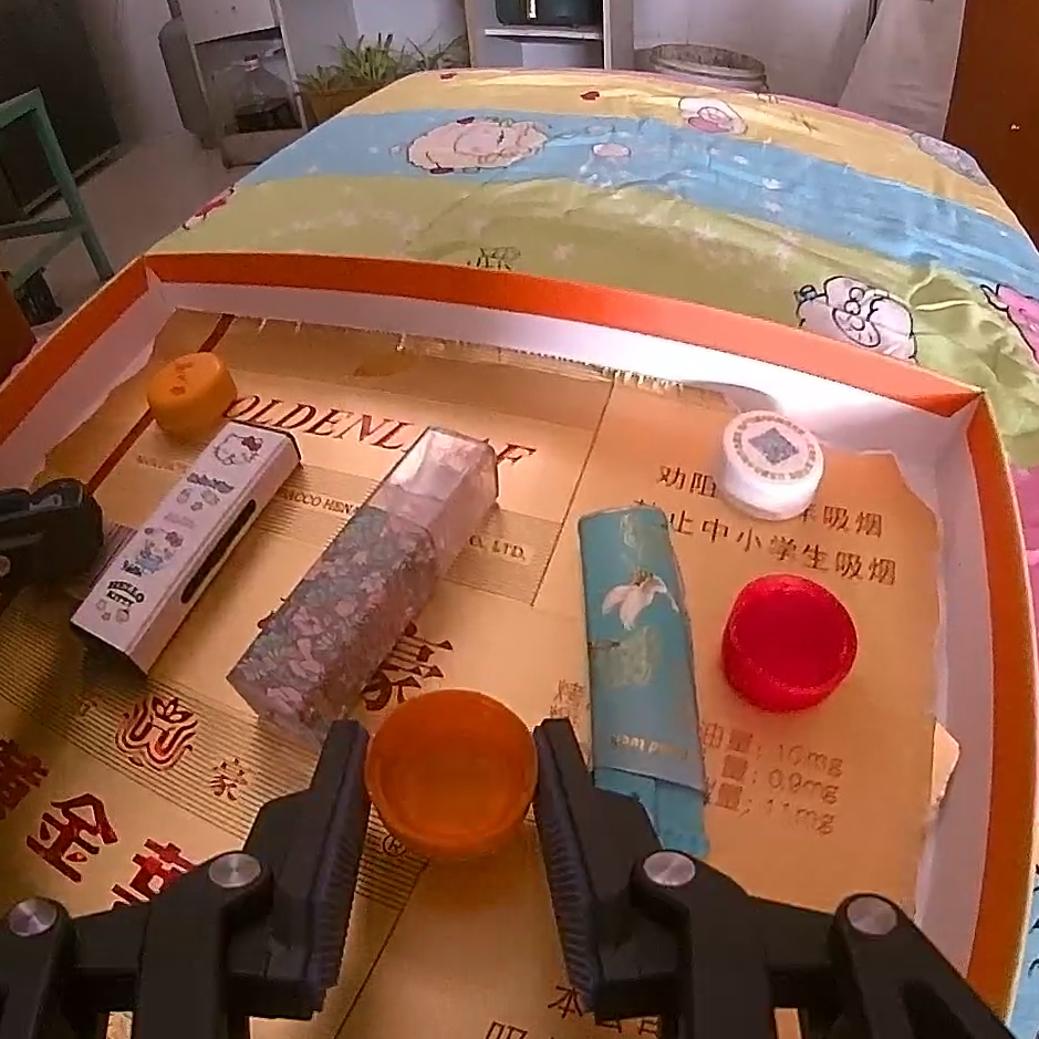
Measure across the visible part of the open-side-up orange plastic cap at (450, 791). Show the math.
Actual size ≈ 3.0 cm
Opposite edges: (450, 688), (450, 860)
Size in pixels = 860 - 688 = 172 px
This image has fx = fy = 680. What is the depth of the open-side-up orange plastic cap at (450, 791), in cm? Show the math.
Depth = focal length × actual size / size in pixels = 680 × 3.0 / 172 = 11.9 cm
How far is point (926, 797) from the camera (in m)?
0.117
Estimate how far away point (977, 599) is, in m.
0.129
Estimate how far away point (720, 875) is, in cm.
7.1
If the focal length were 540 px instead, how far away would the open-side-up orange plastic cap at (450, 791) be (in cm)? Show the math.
Depth = focal length × actual size / size in pixels = 540 × 3.0 / 172 = 9.4 cm
